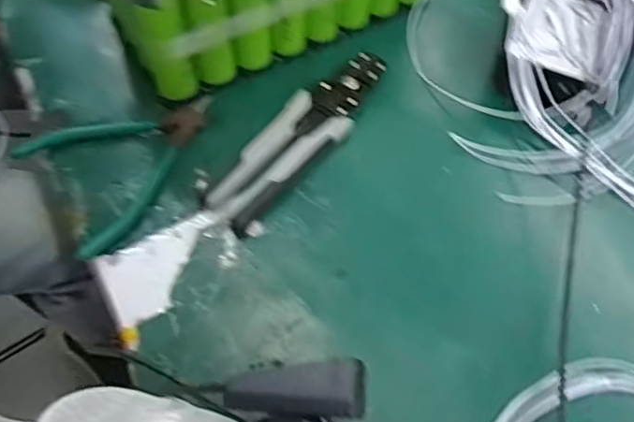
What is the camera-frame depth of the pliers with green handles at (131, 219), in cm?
46.9
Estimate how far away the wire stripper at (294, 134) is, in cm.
49.8
